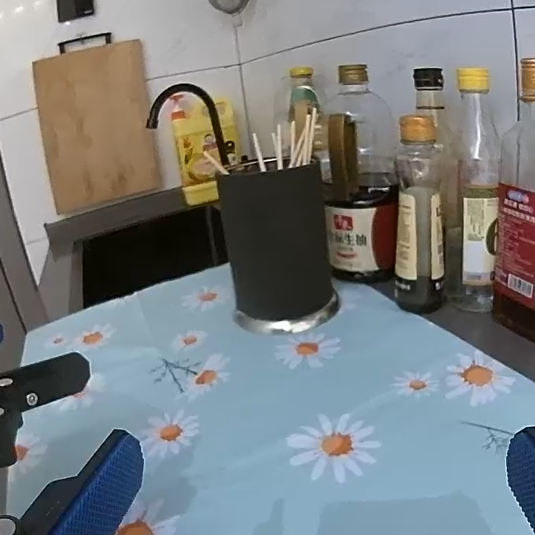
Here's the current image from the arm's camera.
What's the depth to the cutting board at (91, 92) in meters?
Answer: 0.826 meters
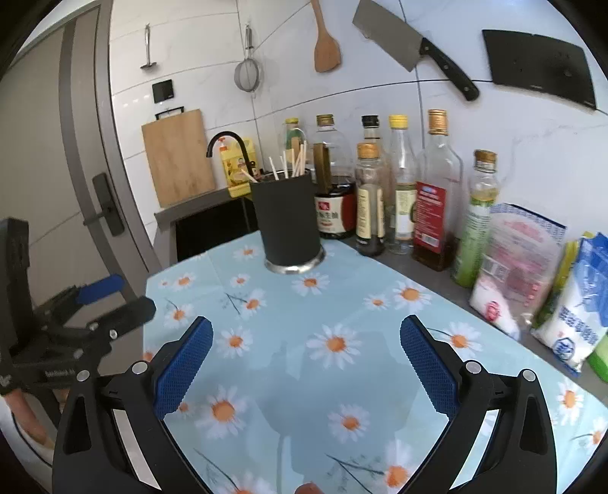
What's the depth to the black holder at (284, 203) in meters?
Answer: 0.354 meters
